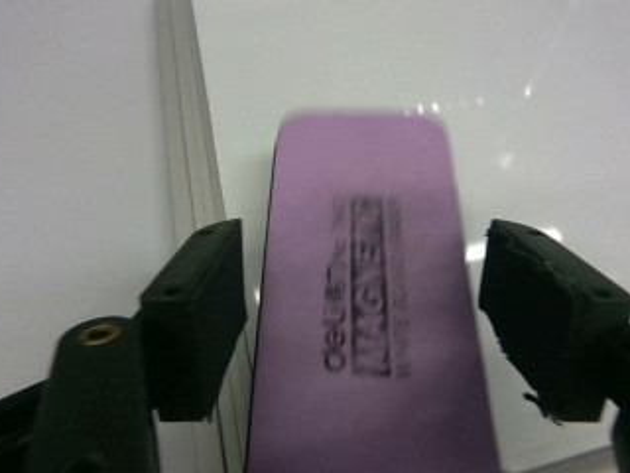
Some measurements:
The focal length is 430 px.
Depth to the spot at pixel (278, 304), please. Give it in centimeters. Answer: ~9 cm
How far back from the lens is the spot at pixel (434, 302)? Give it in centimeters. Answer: ~9 cm
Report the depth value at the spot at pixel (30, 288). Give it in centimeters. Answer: ~14 cm
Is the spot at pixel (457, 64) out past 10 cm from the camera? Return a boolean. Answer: True
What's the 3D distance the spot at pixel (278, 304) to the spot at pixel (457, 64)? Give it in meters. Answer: ~0.15 m
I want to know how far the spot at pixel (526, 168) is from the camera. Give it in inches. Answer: ~6 in
